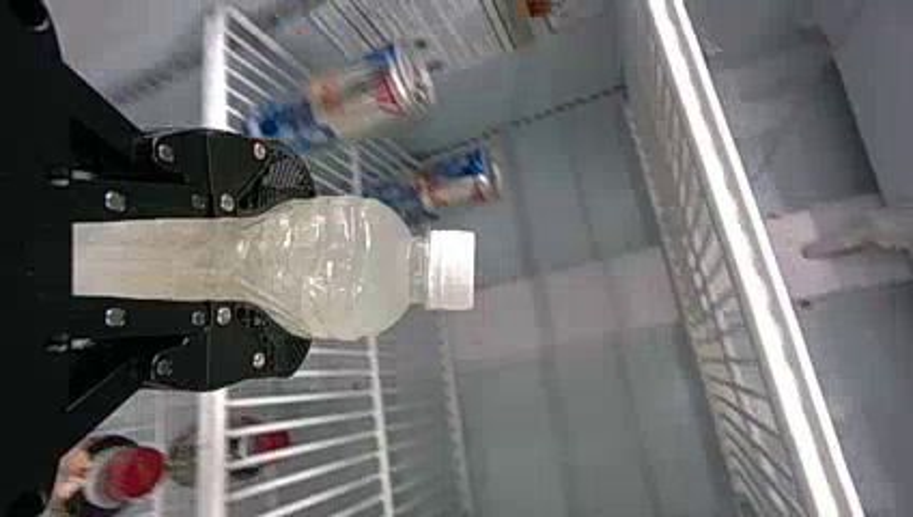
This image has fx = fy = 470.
[request] In the wrist camera's frame, what's the left/right, up/down and forward/back translation from the bottle at (324, 261) to the white cap at (451, 244)? (in millimeters) No need to be exact. Count right and up and forward as positive.
[reply] (+39, +6, +15)
[request] Is the white cap at (451, 244) broader than 30mm? Yes or no?
[reply] No.
